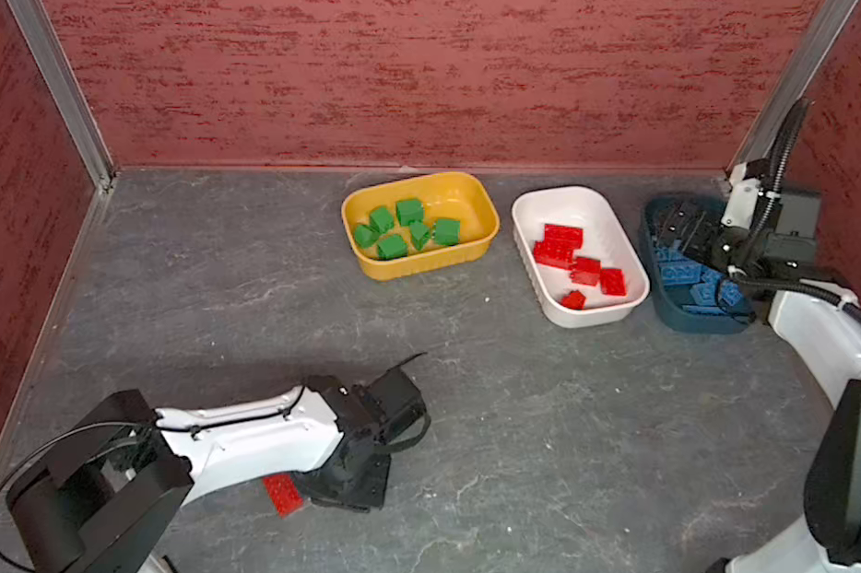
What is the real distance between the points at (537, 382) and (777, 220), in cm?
40.2
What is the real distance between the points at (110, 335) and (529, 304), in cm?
65.3
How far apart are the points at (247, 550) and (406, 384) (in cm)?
31.8
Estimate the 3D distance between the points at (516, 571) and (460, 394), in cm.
23.9
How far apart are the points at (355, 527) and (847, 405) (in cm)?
57.7
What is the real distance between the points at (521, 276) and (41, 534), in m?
0.79
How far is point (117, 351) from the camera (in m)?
1.01
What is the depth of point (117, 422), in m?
0.47
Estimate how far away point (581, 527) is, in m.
0.85
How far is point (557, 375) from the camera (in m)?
0.98
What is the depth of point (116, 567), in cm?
46.0
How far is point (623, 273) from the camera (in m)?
1.06
